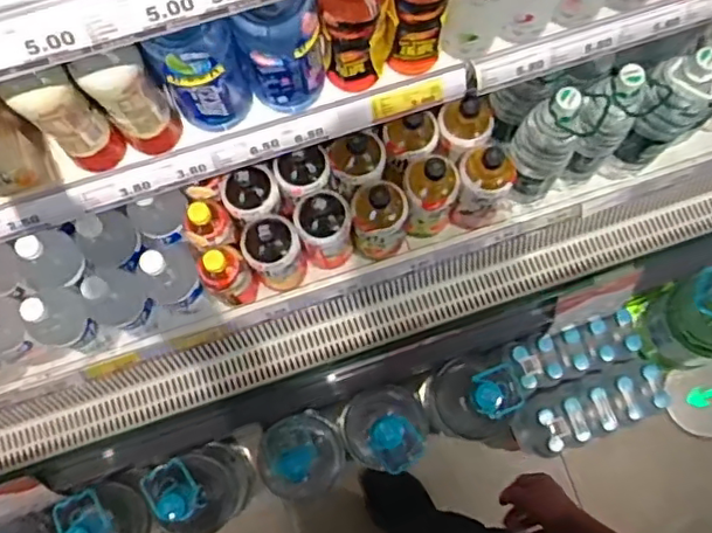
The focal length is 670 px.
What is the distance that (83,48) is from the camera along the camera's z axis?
1.697 feet

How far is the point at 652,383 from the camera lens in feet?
4.280

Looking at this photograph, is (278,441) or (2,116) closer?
(2,116)

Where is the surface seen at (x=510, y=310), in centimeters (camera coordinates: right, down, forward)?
(32.2, 9.2, 139.1)

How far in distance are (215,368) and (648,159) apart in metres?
0.980

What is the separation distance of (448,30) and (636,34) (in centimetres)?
26.5

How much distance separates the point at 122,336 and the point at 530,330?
2.638 ft

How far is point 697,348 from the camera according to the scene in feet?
4.233

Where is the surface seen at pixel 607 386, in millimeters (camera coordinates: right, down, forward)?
(485, 231, 1281)

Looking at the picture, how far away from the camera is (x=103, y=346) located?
3.747 ft

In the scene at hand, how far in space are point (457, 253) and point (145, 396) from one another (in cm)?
74.2

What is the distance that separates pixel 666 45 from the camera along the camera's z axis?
98.3 cm

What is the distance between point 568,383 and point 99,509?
0.943 m

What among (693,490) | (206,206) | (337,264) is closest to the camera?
(206,206)

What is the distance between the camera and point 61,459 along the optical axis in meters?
1.389

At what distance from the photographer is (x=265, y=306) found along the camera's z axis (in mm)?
1148

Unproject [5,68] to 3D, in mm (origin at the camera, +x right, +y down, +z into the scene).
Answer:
(-261, -148, 508)

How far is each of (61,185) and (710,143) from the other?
107.9 centimetres

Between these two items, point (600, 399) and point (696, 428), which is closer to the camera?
point (600, 399)

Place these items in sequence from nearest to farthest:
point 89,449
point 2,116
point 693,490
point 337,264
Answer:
point 2,116, point 337,264, point 89,449, point 693,490

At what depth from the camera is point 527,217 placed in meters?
1.218

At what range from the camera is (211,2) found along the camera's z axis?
1.683ft

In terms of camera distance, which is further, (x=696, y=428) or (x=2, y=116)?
(x=696, y=428)
